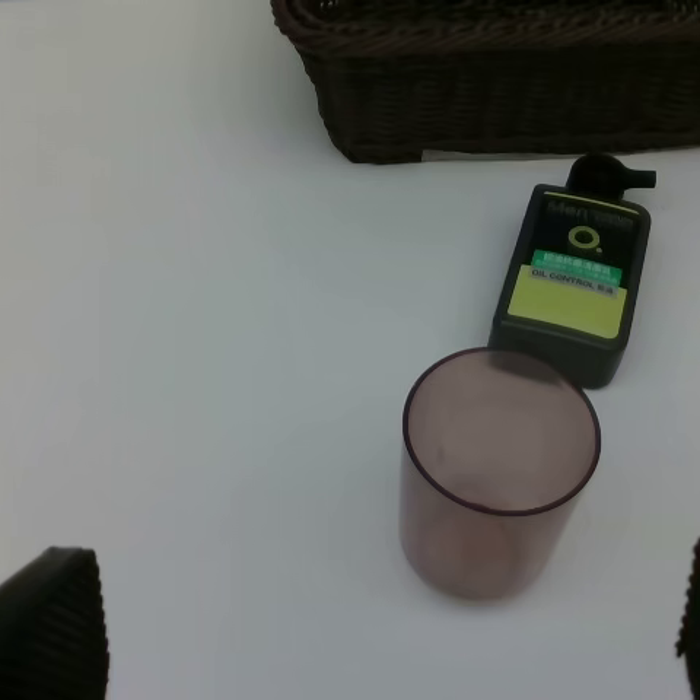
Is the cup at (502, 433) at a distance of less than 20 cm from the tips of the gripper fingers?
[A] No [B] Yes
A
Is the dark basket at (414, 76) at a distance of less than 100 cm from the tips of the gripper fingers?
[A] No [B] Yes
B
